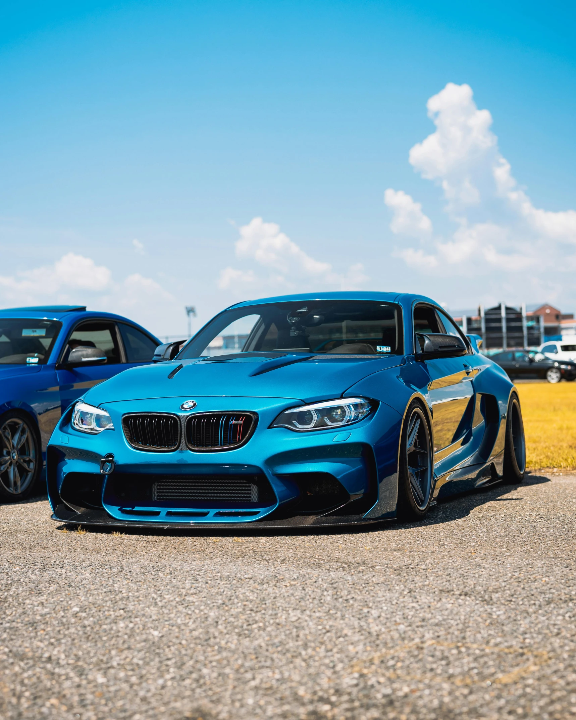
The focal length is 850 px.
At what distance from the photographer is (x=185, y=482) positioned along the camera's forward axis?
458 cm

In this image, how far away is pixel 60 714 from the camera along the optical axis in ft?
7.29

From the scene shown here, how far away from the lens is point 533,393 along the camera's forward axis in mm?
26656

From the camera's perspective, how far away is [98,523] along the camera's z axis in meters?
4.67

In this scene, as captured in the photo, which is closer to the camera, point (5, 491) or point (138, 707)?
point (138, 707)

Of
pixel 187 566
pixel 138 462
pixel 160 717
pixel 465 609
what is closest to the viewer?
pixel 160 717

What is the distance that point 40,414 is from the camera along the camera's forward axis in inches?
269

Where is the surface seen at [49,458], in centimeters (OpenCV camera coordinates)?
(-142, 58, 506)

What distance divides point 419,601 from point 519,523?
198cm

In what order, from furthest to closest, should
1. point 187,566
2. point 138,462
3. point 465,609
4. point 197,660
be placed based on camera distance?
point 138,462, point 187,566, point 465,609, point 197,660

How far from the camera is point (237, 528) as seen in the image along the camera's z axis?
4438 mm

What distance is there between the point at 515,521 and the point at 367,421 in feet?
3.98

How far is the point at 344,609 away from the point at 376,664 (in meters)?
0.60

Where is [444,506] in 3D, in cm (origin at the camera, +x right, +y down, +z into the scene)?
(106, 99, 578)

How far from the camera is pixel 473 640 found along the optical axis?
2.71 m

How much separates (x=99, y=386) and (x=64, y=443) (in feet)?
1.44

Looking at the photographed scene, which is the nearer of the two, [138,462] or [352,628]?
[352,628]

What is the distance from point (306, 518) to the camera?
4445 mm

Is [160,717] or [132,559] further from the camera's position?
[132,559]

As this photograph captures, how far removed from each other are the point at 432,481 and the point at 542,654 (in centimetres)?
270

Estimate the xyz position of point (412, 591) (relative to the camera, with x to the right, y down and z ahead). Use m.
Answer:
(0.49, 0.91, 3.34)

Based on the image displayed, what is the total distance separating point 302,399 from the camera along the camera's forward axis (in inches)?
180

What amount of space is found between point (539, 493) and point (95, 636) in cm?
442
